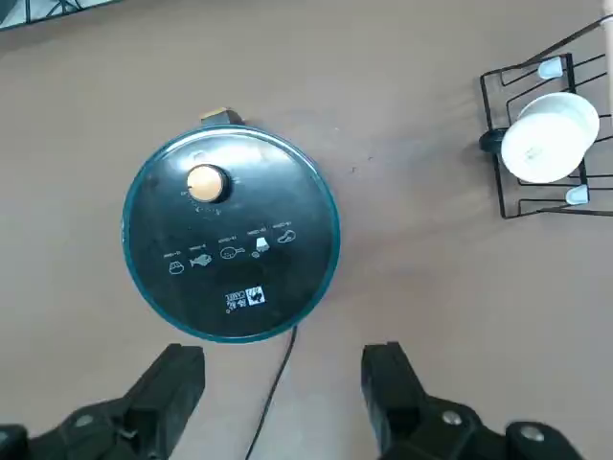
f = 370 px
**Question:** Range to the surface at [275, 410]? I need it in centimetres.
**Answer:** around 65.5 cm

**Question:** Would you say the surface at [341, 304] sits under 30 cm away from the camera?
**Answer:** no

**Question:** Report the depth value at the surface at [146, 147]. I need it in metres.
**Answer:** around 0.604 m

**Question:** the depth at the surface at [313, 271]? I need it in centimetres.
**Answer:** around 35.2 cm

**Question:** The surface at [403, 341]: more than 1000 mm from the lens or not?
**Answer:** no

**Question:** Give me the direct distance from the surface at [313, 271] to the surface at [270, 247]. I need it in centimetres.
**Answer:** around 4.7 cm

